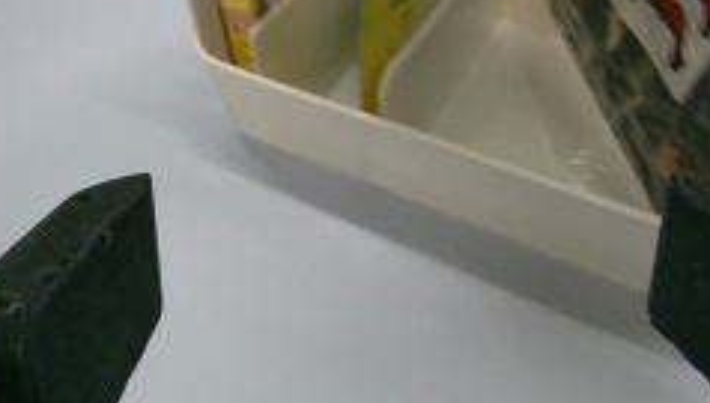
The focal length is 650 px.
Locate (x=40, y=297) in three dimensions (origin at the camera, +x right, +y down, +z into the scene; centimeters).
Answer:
(-3.2, 1.0, 6.6)

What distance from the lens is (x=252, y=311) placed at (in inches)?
9.08

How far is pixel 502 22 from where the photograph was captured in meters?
0.312

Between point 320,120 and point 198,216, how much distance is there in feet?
0.221

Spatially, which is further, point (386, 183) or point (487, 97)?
point (487, 97)

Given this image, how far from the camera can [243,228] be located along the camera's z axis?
0.254 meters

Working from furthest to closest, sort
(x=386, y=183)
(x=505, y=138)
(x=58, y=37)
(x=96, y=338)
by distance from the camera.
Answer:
(x=58, y=37) → (x=505, y=138) → (x=386, y=183) → (x=96, y=338)

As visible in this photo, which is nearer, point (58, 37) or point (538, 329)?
point (538, 329)

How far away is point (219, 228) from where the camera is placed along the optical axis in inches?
10.01

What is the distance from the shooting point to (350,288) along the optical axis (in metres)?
0.234

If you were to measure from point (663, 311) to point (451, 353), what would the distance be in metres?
0.124

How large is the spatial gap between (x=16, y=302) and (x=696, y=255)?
0.084 meters

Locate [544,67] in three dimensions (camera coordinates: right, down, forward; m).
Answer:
(0.087, -0.062, 0.295)

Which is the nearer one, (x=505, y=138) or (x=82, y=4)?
(x=505, y=138)

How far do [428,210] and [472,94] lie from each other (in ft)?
0.221

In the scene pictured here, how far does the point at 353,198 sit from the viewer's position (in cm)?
25.9

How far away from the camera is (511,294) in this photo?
228mm

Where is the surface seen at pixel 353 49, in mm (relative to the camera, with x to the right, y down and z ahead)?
(-1, -70, 294)

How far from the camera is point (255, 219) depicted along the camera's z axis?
0.839 feet

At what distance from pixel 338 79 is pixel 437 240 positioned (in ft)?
0.306

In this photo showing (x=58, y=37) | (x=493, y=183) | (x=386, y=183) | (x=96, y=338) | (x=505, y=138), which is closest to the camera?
(x=96, y=338)

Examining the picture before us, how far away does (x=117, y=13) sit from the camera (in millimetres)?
350

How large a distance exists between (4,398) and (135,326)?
0.086 ft
